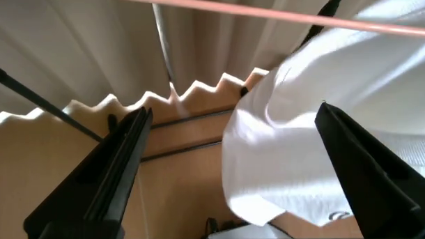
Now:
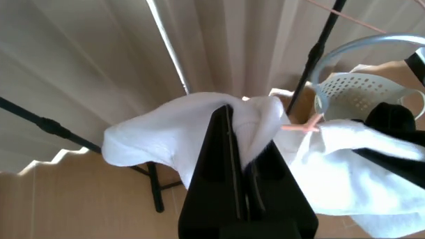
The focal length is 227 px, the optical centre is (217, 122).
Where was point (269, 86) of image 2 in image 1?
[252, 64]
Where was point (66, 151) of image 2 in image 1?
[8, 114]
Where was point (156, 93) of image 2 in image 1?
[128, 51]
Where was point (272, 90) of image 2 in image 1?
[254, 69]
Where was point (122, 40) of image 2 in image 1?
out of view
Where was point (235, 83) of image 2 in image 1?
[220, 53]
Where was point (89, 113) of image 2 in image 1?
[41, 66]
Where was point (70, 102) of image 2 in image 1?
[14, 46]
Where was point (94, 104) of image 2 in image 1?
[48, 55]
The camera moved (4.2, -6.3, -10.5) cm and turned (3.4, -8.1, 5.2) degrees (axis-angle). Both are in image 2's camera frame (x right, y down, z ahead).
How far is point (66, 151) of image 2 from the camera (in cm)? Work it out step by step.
Same point in image 1: (8, 114)
Lens distortion: small
Corrected for the turn = (8, 114) rotated by (-3.4, 8.1, -5.2) degrees = (61, 143)
Shift in y = 143 − 151 = -8 px, too small to triangulate
Depth ≈ 147.2 cm
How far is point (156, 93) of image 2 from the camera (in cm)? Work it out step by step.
Same point in image 1: (128, 51)
Lens distortion: small
Corrected for the turn = (128, 51) rotated by (-3.4, 8.1, -5.2) degrees = (159, 75)
Shift in y = 75 − 93 = -18 px
Pixels from centre = 75 − 122 = -47 px
Depth = (focal length × move down − pixels from centre × move ahead) ÷ shift = (227 × (-6.3) − (-47) × (-10.5)) ÷ (-18) = (-1430.1 − 493.5) ÷ (-18) = -1923.6 ÷ (-18) = 106.9 cm
